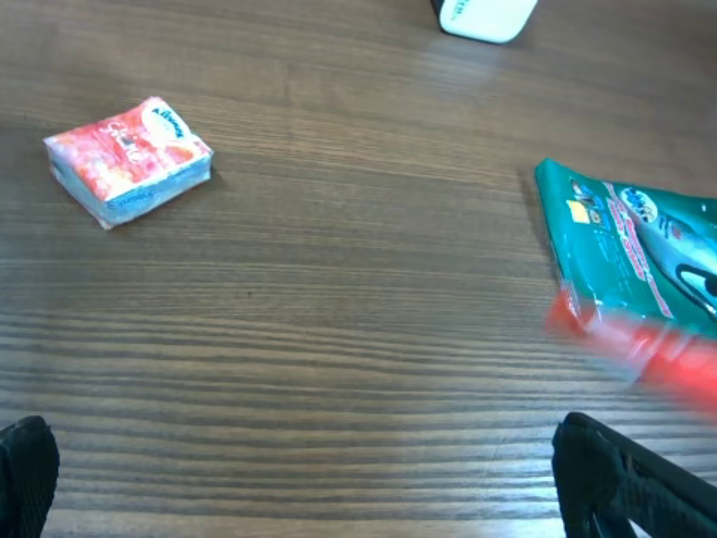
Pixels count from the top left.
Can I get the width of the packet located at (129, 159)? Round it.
Somewhere near 7cm.

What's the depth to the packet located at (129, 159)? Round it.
I'd estimate 25cm.

